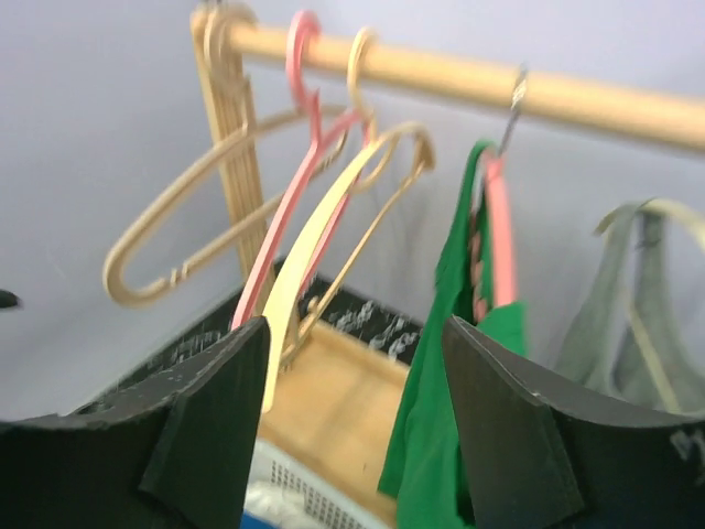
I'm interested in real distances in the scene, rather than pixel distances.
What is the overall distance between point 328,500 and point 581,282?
457 millimetres

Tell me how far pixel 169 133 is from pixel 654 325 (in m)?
0.755

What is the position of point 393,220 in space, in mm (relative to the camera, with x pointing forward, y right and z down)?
(771, 66, -86)

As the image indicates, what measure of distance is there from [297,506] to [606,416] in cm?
56.6

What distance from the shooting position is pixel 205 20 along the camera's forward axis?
0.393 m

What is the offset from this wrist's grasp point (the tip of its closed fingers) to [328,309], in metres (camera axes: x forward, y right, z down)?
(0.766, -0.058, 0.065)

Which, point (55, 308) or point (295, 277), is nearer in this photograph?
point (295, 277)

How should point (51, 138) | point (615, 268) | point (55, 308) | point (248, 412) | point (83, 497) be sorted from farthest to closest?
point (55, 308) → point (51, 138) → point (615, 268) → point (248, 412) → point (83, 497)

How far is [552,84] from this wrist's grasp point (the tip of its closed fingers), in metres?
0.218

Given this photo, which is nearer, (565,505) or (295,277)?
(565,505)

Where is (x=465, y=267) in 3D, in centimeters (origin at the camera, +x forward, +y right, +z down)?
(41.7, 10.5, -0.2)

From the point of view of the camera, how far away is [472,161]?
40.7cm

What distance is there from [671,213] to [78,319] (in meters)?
0.844

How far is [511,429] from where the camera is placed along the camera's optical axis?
0.081 meters

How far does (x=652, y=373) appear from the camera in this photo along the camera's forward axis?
1.105 feet

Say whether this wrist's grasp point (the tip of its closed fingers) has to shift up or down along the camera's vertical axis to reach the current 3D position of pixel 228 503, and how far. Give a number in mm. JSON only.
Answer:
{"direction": "down", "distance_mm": 37}

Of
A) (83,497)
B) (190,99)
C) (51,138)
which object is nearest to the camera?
(83,497)

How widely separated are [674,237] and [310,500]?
1.833 feet

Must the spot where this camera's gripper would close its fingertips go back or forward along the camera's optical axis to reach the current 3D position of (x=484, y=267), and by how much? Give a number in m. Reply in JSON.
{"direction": "forward", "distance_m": 0.202}

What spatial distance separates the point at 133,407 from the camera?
73 millimetres

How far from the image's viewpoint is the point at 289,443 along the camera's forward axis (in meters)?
0.680

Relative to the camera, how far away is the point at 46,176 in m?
0.620

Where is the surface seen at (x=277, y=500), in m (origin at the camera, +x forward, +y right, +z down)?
(0.540, -0.101, 0.292)

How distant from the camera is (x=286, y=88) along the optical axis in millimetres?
753

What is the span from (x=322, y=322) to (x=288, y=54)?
1.784ft

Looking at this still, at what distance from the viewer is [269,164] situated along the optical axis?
891 millimetres

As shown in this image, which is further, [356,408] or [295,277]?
[356,408]
